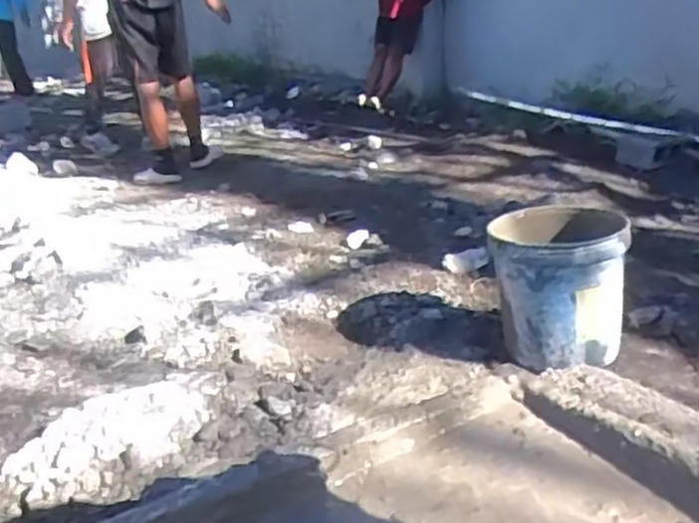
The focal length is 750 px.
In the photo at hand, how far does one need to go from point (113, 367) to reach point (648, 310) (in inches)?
58.24

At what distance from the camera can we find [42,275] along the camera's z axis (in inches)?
103.51

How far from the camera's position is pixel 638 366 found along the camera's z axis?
1.81 meters

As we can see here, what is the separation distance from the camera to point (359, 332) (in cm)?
209.3

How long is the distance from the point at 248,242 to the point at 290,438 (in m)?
1.43

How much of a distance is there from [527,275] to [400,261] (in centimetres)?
89.0

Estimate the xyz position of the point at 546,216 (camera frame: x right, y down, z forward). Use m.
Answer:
(0.502, -0.116, 1.909)

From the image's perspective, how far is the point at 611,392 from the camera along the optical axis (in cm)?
145.9

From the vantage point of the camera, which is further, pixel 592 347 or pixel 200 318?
pixel 200 318

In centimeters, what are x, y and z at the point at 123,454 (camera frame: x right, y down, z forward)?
(-46.2, 39.7, 153.1)

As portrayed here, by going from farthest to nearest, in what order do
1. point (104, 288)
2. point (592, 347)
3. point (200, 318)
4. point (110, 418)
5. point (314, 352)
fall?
point (104, 288), point (200, 318), point (314, 352), point (592, 347), point (110, 418)

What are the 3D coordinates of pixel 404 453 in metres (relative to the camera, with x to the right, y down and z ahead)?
(0.090, 0.314, 1.218)

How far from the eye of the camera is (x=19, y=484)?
4.966ft

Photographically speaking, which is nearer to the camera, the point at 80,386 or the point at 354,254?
the point at 80,386

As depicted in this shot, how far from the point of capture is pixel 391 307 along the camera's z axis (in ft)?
7.26

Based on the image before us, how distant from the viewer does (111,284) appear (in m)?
2.44

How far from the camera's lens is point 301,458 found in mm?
1120

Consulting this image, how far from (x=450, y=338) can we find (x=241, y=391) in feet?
1.92

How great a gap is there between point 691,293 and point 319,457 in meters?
1.63

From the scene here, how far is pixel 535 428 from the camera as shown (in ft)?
4.23

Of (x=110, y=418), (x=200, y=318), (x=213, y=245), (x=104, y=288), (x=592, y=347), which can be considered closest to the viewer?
(x=110, y=418)

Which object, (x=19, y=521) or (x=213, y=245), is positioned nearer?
(x=19, y=521)

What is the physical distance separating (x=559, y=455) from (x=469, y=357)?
72.5 cm
